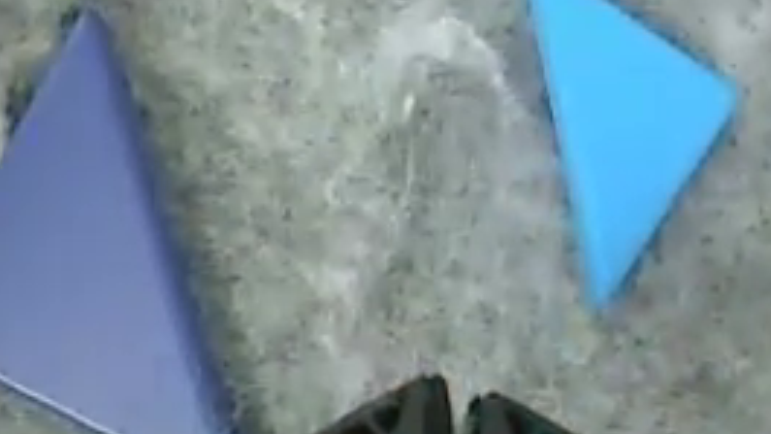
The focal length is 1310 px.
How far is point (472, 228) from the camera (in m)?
0.180
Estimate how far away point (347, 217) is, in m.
0.179
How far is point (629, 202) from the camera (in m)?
0.174
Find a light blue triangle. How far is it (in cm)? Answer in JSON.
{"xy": [618, 112], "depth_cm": 17.5}
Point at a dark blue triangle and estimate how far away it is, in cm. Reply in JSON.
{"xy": [74, 275], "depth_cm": 16.8}
